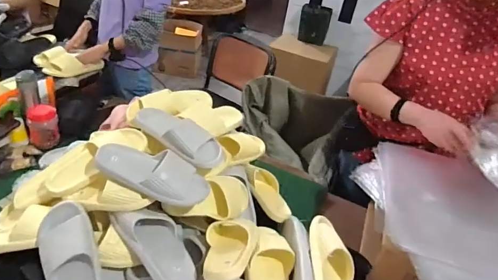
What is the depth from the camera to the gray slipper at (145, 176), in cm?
81.2
